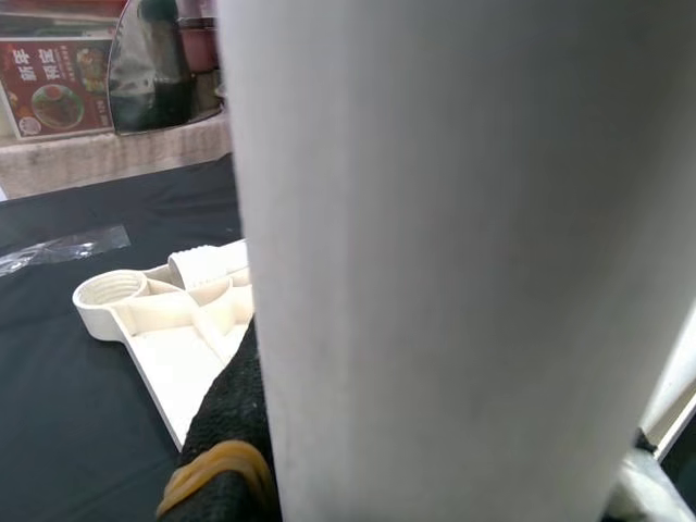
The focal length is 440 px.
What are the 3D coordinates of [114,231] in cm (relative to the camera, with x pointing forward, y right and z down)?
(53.0, -28.4, -2.9)

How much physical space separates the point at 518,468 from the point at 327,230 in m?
0.039

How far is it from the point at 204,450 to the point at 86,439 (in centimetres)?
26.6

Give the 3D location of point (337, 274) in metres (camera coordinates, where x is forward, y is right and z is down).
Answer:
(0.047, -0.001, 0.002)

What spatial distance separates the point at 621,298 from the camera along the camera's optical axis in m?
0.046

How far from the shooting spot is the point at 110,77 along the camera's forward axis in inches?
37.53

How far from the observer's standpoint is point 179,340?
335mm

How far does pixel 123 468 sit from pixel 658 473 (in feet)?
0.910

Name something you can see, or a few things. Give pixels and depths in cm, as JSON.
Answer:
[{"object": "leg", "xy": [457, 272], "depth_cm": 4.4}, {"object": "threaded corner socket", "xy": [109, 291], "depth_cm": 36.1}]

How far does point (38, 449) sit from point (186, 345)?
105 millimetres

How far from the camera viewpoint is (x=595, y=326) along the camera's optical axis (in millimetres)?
47

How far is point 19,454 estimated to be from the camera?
0.265 metres

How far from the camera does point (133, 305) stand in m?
0.345

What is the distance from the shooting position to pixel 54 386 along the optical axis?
1.020 feet

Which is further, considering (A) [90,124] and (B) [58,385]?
(A) [90,124]

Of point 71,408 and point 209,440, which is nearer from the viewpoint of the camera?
point 209,440

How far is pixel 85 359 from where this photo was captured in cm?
33.4

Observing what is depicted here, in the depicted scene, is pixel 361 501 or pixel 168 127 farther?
pixel 168 127
